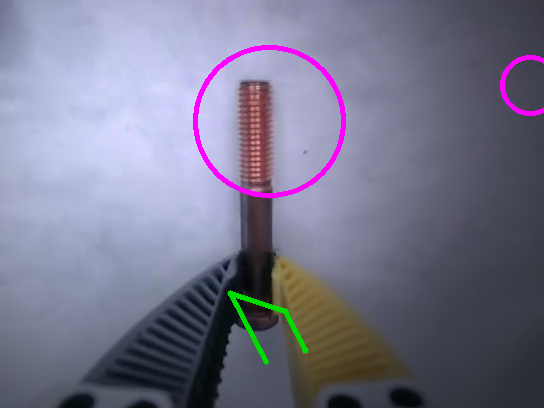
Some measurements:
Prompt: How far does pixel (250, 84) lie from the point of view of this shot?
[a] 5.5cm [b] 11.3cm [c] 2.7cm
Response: [b]

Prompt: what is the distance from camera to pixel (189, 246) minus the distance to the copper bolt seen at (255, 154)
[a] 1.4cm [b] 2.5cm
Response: [b]

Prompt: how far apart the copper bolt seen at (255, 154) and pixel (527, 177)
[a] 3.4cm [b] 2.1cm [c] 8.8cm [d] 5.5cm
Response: [c]

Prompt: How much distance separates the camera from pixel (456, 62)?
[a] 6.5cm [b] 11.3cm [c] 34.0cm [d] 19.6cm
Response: [b]

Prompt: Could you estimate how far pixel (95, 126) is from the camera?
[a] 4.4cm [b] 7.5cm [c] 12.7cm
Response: [c]

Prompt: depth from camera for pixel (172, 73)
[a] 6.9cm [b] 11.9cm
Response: [b]

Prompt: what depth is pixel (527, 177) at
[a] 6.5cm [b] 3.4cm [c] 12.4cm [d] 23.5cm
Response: [c]

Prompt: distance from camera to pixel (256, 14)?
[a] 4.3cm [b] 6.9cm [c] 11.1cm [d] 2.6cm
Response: [c]

